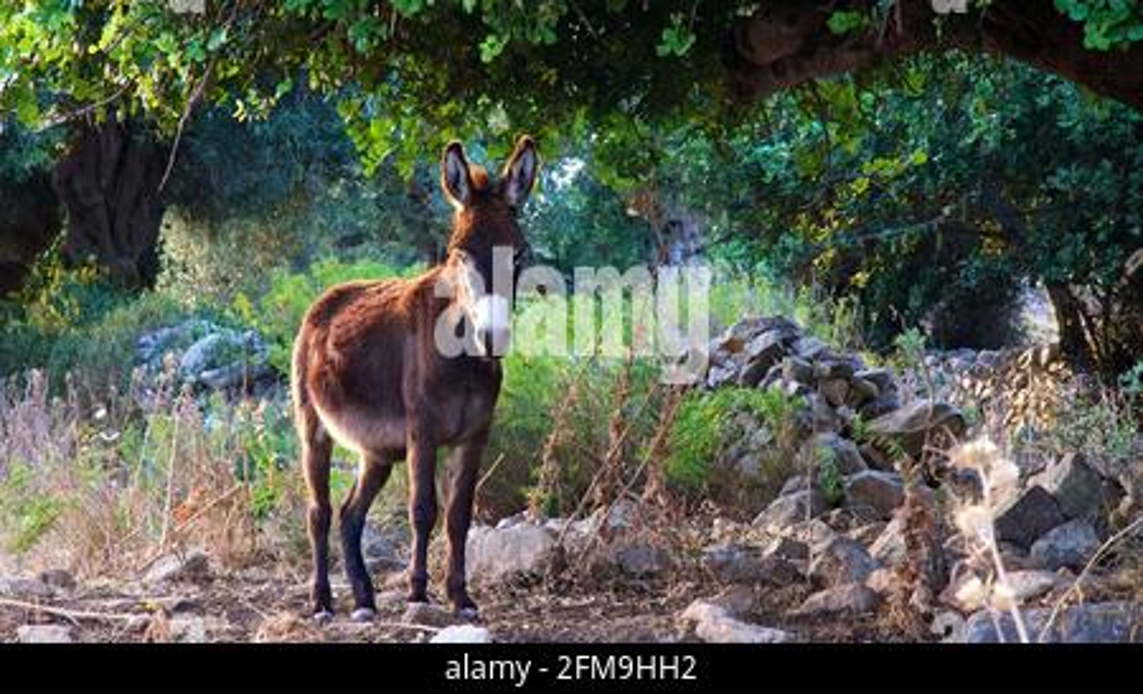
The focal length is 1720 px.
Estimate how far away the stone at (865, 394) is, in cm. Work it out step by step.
Endpoints: (858, 376), (858, 408)
Actual size ≈ 25.0 cm
Size in pixels = 408 − 376 = 32 px
Depth = focal length × actual size / size in pixels = 1720 × 25.0 / 32 = 1343.8 cm
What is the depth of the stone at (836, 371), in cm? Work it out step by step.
Endpoints: (816, 369), (854, 370)
Actual size ≈ 30.1 cm
Size in pixels = √((854 − 816)² + (370 − 369)²) = 38 px
Depth = focal length × actual size / size in pixels = 1720 × 30.1 / 38 = 1362.4 cm
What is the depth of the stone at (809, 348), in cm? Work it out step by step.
Endpoints: (791, 348), (828, 348)
Actual size ≈ 29.6 cm
Size in pixels = 828 − 791 = 37 px
Depth = focal length × actual size / size in pixels = 1720 × 29.6 / 37 = 1376.0 cm
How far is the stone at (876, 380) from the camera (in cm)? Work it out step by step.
Endpoints: (859, 370), (896, 389)
Actual size ≈ 32.9 cm
Size in pixels = √((896 − 859)² + (389 − 370)²) = 42 px
Depth = focal length × actual size / size in pixels = 1720 × 32.9 / 42 = 1347.3 cm
